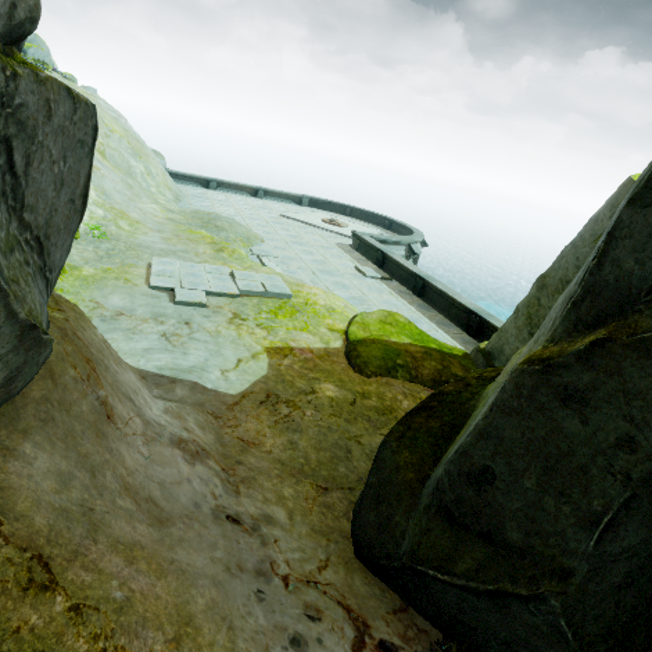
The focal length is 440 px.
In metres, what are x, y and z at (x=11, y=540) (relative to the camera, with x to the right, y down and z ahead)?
(-1.92, 1.29, 2.73)

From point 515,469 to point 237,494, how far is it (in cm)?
320

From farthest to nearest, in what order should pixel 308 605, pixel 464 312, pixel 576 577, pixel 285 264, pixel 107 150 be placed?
1. pixel 107 150
2. pixel 285 264
3. pixel 464 312
4. pixel 308 605
5. pixel 576 577

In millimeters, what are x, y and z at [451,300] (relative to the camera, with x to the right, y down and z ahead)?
(4609, -1042, 16823)

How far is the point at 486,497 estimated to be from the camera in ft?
14.2

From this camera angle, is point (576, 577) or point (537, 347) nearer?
point (576, 577)

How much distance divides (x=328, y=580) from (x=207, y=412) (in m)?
3.14

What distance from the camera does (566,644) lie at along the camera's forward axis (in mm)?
3961

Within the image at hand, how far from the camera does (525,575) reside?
395 centimetres

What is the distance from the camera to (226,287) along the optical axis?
12.3 m

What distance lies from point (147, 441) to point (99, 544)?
146 centimetres

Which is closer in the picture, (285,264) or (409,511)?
(409,511)

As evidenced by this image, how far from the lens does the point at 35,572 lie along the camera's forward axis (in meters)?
2.72

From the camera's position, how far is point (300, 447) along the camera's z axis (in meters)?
7.20

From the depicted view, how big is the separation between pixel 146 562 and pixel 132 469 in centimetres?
91

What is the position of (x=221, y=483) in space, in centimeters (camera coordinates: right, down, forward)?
(-128, 186, 550)

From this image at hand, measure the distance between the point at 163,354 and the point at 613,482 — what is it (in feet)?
24.1

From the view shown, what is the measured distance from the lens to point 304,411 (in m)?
8.12

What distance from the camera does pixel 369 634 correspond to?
182 inches

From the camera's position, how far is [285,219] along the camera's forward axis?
2784 centimetres

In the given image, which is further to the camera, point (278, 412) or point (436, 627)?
point (278, 412)

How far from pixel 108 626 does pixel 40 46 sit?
36.6 m

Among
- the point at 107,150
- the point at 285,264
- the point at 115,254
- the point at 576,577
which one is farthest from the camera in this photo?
the point at 107,150
